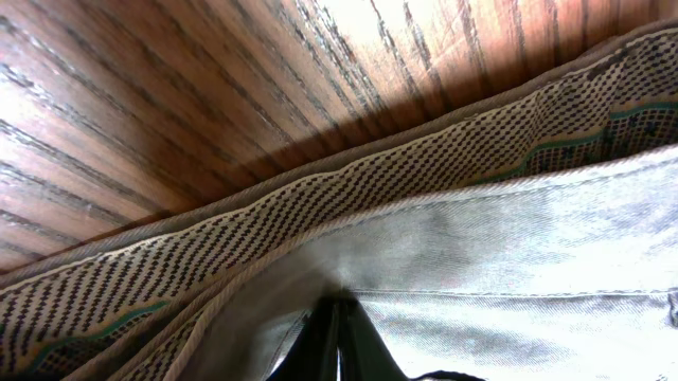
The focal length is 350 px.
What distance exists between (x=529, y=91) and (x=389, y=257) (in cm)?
5.0

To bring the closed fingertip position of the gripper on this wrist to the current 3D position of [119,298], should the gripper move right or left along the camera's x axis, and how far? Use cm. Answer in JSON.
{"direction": "left", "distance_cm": 4.5}

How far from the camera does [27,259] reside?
0.062 metres

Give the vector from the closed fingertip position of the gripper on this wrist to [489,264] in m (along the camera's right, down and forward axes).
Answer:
(0.043, -0.013, 0.002)

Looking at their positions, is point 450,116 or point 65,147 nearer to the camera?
point 65,147

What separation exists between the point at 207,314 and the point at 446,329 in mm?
78

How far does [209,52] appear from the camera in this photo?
0.165 ft

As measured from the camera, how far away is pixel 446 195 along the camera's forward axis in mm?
81

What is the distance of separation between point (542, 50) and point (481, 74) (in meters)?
0.015

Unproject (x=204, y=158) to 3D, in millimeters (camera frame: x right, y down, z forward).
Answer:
(-24, -6, 60)

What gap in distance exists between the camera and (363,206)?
0.078m

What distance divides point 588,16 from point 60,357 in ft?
0.428

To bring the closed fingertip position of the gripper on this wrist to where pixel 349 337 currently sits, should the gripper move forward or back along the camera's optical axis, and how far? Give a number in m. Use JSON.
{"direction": "back", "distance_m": 0.026}

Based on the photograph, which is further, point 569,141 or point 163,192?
point 569,141

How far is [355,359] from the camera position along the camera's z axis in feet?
0.198

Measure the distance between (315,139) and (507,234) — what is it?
2.36 inches

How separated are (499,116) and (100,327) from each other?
3.89 inches

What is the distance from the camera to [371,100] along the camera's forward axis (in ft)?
0.211

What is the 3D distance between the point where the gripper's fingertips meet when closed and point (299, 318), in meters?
0.010

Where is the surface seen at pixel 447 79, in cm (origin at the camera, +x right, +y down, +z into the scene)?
(2.1, -2.2, 6.7)

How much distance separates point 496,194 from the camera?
0.084 meters

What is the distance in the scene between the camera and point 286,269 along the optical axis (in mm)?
81

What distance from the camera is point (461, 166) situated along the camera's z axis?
3.15 inches

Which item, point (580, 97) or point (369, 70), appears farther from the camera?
point (580, 97)

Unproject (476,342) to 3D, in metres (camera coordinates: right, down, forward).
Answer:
(0.049, 0.055, 0.124)
